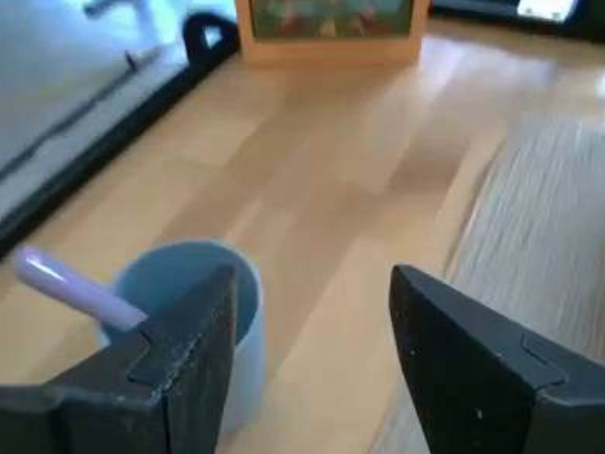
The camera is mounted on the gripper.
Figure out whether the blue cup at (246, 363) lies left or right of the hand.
Left
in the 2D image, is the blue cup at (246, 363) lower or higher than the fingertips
Lower
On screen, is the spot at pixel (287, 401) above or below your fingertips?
Below
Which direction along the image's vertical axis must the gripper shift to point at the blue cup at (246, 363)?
Down
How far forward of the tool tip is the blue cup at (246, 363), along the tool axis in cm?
9.8 centimetres
